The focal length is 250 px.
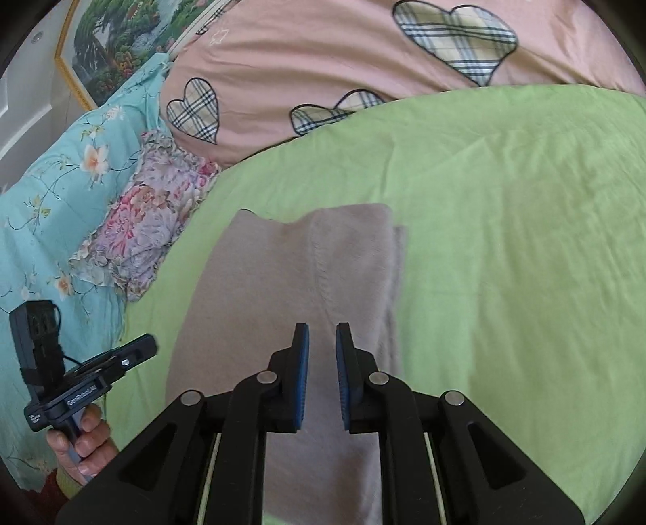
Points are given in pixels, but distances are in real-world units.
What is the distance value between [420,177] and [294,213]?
0.18 metres

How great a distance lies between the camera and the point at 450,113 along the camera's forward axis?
0.968ft

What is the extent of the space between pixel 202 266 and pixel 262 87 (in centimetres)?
36.9

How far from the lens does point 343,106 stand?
1.311 ft

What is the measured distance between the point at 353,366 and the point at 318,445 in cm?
8.3

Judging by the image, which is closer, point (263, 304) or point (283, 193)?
point (263, 304)

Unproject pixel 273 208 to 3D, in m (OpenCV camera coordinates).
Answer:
(-0.074, -0.090, 0.380)

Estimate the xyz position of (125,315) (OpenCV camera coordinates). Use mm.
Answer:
(-480, 123, 463)

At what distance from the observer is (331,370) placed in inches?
5.57

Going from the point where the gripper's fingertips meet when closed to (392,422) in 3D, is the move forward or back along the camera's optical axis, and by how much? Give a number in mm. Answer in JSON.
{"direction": "back", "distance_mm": 71}

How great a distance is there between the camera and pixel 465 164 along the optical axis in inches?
9.96

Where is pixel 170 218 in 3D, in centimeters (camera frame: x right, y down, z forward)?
(-38.7, -12.1, 54.9)

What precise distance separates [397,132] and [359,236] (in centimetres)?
24.0

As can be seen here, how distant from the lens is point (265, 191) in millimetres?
424

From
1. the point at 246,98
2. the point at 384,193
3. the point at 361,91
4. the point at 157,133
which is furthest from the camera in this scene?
the point at 157,133

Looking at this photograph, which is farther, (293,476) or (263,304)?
(263,304)

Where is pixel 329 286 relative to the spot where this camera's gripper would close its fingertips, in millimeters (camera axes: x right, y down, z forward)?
(6, -21, 62)

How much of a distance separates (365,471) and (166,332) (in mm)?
375

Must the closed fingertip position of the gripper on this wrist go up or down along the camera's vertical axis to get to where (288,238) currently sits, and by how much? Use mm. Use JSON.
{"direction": "up", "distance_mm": 64}

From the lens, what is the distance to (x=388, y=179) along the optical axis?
296mm

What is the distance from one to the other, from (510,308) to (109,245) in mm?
727

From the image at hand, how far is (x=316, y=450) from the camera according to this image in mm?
123

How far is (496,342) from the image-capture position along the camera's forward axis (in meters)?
0.15

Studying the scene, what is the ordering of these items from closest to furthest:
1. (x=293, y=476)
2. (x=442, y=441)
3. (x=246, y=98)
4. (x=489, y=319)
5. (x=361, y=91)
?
(x=442, y=441), (x=293, y=476), (x=489, y=319), (x=361, y=91), (x=246, y=98)

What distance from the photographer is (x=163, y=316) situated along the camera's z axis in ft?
1.26

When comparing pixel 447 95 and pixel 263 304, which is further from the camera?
pixel 447 95

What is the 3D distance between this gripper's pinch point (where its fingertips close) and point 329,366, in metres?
0.03
